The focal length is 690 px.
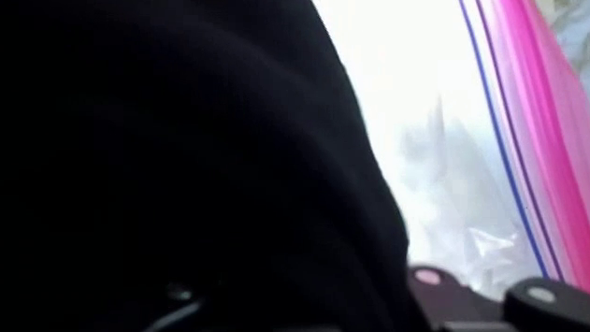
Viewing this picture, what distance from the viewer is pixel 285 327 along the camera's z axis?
10.7 centimetres

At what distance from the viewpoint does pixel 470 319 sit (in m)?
0.121

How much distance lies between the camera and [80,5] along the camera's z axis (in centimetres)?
12.2

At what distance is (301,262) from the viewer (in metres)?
0.121

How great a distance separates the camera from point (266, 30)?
0.134m

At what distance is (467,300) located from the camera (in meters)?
0.128
